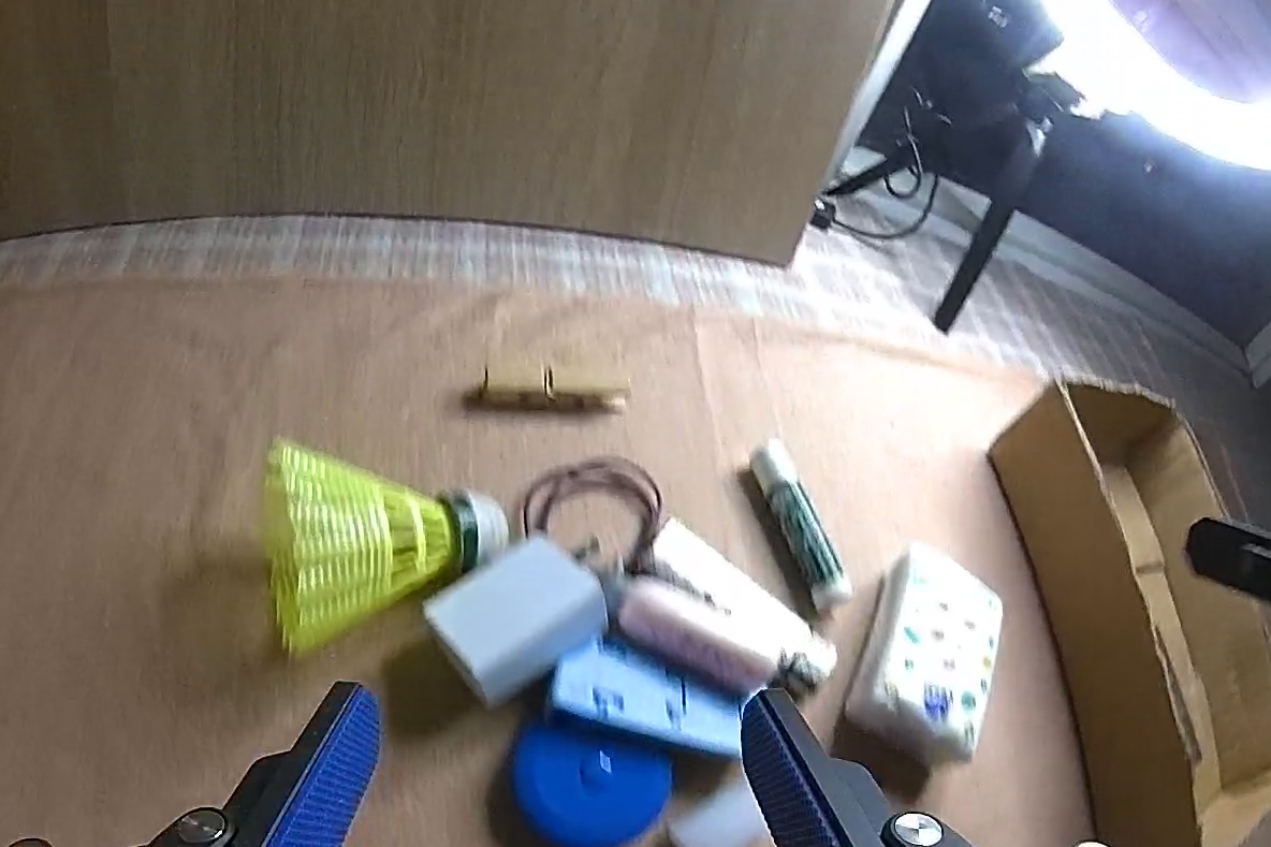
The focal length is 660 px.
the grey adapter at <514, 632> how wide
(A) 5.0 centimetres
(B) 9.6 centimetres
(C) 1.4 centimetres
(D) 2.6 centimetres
(A) 5.0 centimetres
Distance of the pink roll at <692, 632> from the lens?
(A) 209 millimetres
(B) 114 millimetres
(A) 209 millimetres
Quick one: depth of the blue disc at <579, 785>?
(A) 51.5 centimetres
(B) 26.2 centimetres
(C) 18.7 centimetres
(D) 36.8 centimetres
(C) 18.7 centimetres
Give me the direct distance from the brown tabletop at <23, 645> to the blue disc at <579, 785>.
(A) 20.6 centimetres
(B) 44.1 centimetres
(A) 20.6 centimetres
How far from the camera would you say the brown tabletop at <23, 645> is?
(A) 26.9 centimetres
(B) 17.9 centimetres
(B) 17.9 centimetres
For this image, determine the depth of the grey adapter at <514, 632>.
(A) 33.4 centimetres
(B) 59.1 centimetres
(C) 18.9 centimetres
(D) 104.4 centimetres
(C) 18.9 centimetres
